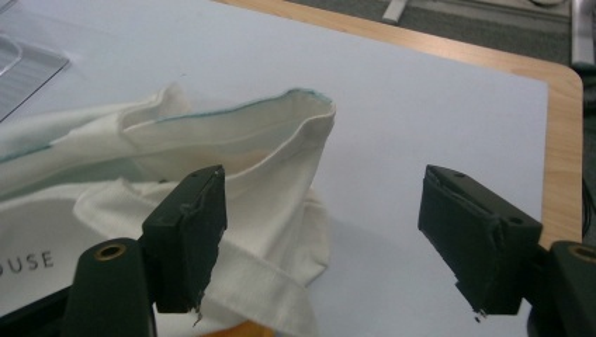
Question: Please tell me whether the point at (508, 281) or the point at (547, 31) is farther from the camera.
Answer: The point at (547, 31)

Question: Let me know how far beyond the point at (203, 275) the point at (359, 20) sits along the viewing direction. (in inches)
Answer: 12.2 inches

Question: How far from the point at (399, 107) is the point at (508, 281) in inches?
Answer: 9.8 inches

